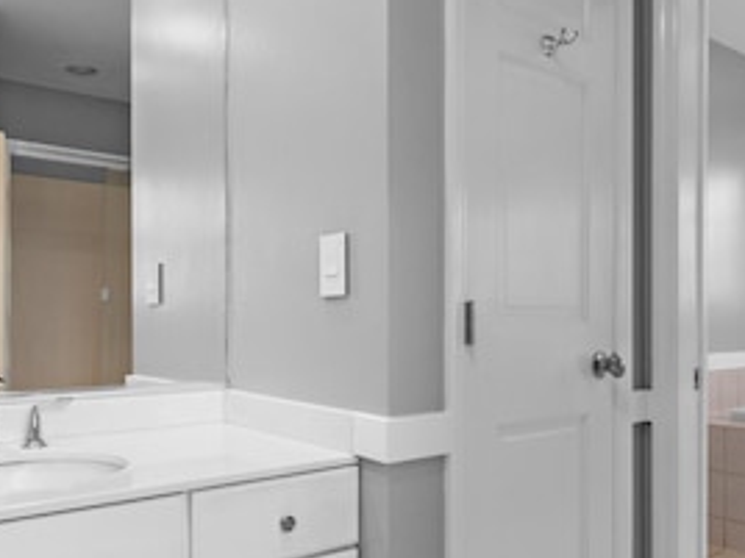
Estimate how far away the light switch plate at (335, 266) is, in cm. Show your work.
Opposite edges: (333, 232), (333, 300)
Real size: about 14.4 cm
Size in the image = 300 - 232 = 68 px
Focal length: about 730 px
Distance from the camera = focal length * real size / size in the image = 730 * 14.4 / 68 = 154.6 cm
